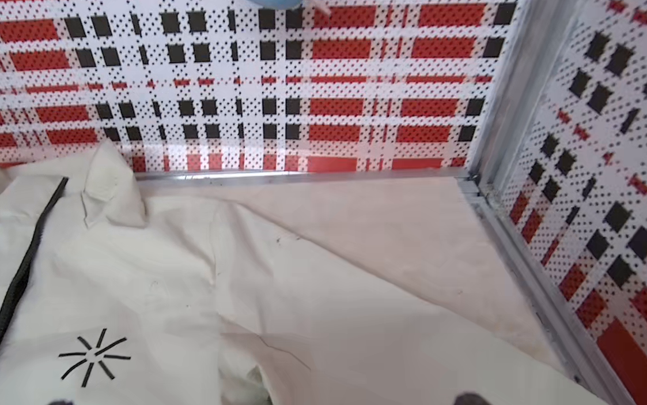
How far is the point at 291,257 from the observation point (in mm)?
436

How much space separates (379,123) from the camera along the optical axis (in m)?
0.523

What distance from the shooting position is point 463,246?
477 mm

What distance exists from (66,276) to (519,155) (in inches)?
20.71

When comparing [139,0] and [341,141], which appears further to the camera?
[341,141]

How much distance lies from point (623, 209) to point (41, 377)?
50.6 centimetres

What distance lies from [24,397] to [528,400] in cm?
40.0

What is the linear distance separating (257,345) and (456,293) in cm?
22.0

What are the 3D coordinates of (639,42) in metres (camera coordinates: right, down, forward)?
(0.247, -0.118, 0.362)

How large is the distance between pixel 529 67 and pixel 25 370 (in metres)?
0.568

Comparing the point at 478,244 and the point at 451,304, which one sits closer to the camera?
the point at 451,304

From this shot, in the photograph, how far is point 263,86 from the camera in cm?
47.8

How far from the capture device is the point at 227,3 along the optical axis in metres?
0.414

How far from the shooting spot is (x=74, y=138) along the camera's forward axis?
0.481 m

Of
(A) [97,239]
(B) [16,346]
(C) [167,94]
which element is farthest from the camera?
(C) [167,94]

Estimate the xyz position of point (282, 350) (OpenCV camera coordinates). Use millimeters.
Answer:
(-36, 115, 317)

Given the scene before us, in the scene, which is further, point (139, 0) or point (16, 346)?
point (139, 0)

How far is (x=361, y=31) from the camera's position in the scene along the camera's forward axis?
454 millimetres

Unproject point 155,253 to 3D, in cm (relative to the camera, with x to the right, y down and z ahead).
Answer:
(-17.0, 4.8, 36.6)

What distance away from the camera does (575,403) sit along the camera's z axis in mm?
331

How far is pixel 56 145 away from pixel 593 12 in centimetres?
62.0

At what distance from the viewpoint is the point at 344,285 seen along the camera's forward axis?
1.361 feet

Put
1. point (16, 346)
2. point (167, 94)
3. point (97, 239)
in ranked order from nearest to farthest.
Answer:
point (16, 346) < point (97, 239) < point (167, 94)
